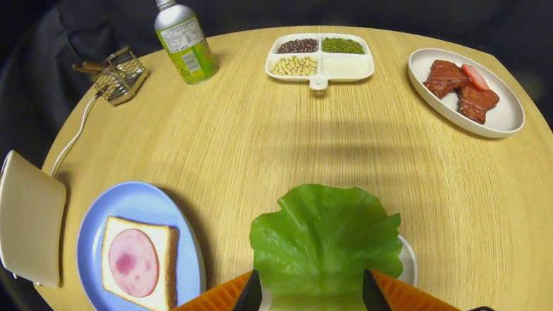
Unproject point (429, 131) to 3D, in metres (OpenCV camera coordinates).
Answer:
(0.183, -0.039, 0.237)

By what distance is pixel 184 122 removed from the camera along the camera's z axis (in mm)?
327

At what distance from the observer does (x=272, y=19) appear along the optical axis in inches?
20.30

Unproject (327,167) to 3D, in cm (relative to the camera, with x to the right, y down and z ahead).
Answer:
(5.4, 1.4, 23.8)

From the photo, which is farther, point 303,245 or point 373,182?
point 373,182

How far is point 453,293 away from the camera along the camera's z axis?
0.13 metres

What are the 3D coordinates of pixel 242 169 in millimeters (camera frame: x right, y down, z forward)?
(-38, 18, 258)

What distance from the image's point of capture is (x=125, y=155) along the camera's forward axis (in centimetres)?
32.0

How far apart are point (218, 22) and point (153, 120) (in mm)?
417

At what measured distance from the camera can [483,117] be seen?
21.0 centimetres

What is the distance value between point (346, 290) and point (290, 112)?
238 millimetres

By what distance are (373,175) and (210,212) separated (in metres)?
0.18

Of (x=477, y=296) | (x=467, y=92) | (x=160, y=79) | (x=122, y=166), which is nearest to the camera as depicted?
(x=477, y=296)

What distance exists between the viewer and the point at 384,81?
0.977 ft

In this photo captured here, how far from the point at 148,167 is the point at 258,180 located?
0.558 ft

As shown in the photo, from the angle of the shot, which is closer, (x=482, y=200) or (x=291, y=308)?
(x=291, y=308)

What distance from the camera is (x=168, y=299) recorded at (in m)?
0.17

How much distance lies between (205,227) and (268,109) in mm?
186

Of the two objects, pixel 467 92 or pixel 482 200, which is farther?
pixel 467 92

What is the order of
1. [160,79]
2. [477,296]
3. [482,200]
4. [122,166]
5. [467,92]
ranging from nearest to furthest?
[477,296], [482,200], [467,92], [122,166], [160,79]

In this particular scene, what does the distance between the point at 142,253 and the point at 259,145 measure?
0.632 feet

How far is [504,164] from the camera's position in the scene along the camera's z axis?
0.618 feet

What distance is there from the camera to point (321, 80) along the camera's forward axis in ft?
0.94
